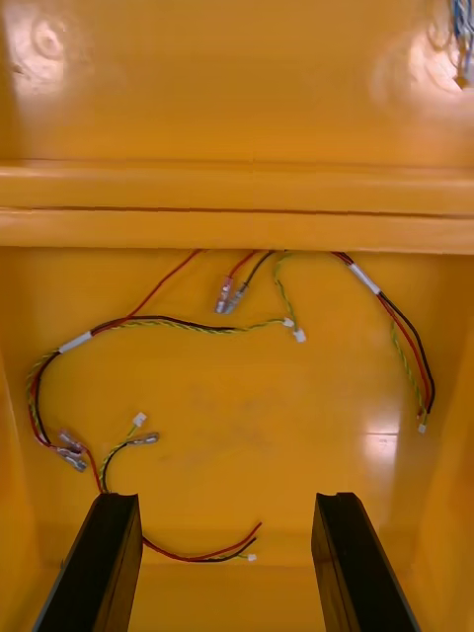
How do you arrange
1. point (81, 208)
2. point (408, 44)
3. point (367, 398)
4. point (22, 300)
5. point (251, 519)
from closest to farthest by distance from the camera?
point (81, 208) < point (408, 44) < point (22, 300) < point (367, 398) < point (251, 519)

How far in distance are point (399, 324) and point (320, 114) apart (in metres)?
0.130

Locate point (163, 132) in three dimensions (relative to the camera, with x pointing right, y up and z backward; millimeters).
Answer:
(-34, 96, -204)

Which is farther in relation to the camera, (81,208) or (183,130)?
(183,130)

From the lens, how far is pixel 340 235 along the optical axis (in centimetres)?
16.0

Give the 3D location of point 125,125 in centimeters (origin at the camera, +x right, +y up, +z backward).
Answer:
(-5.4, 10.0, -20.3)

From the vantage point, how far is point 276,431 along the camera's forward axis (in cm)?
26.9

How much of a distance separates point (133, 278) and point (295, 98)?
0.132 m

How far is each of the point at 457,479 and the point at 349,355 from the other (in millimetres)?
118

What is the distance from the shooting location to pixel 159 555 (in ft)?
1.016

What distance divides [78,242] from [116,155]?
0.073 meters

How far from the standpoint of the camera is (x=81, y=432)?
0.268 meters

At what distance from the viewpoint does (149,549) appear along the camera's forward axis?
1.006 ft

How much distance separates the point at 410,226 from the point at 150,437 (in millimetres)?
206

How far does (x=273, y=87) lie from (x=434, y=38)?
82 millimetres

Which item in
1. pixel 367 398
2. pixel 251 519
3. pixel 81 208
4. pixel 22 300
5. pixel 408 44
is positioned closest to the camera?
pixel 81 208

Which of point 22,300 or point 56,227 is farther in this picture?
point 22,300

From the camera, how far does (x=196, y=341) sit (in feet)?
0.804

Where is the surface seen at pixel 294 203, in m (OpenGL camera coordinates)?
(0.027, 0.045, -0.156)

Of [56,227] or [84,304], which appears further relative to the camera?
[84,304]

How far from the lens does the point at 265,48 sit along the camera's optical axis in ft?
0.626

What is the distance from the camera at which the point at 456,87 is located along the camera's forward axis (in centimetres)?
19.8

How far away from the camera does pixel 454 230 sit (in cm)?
16.0
